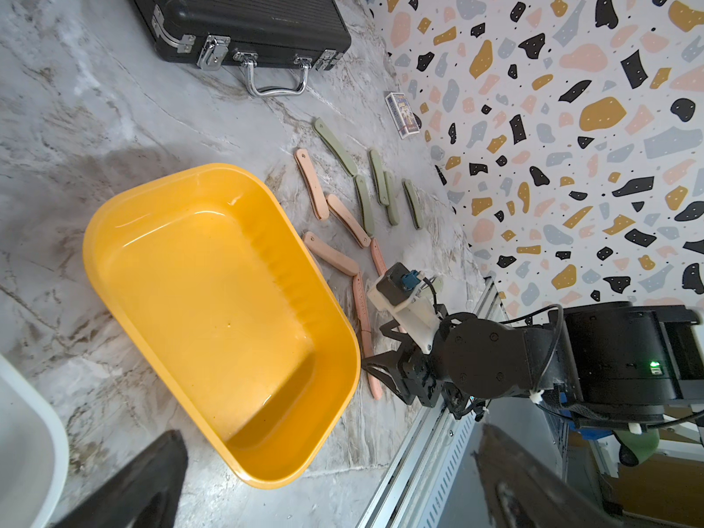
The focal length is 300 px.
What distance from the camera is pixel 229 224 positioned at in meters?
0.306

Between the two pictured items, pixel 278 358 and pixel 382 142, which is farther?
pixel 382 142

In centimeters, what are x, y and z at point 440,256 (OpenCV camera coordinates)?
(18.3, -1.2, 64.2)

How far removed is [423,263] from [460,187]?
28.5cm

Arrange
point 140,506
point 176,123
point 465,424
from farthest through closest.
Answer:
1. point 465,424
2. point 176,123
3. point 140,506

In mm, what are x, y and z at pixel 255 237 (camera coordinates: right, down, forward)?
(-105, -26, 312)

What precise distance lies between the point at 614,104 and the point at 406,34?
436 mm

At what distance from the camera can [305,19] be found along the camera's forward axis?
1.300 ft

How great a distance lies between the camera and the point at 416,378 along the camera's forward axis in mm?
320

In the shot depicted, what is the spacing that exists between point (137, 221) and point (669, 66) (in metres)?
0.826

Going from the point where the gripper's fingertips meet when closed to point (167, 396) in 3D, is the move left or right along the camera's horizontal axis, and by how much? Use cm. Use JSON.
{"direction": "left", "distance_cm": 14.9}

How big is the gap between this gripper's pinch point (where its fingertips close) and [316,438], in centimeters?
18.6

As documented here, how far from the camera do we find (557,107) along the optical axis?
24.92 inches

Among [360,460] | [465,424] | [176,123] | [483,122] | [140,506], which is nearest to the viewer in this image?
[140,506]

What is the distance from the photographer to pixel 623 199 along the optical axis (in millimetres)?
628

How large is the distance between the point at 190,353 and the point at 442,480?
1.422 ft

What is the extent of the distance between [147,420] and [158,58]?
1.086 ft

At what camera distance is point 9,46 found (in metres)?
0.219

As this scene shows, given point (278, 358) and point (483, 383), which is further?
point (278, 358)

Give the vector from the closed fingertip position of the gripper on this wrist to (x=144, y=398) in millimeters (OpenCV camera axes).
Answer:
(-161, 48, 131)

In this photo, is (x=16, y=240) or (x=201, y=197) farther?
(x=201, y=197)

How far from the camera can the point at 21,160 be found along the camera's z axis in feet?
0.680

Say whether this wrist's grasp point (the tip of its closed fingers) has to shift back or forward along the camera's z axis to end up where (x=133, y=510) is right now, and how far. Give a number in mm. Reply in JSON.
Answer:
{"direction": "back", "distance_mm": 28}

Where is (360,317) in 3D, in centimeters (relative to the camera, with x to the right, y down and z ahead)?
(0.9, 7.1, 41.5)

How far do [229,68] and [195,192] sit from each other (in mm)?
199

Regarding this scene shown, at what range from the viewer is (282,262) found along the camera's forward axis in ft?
1.021

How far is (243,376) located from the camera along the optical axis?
0.279 m
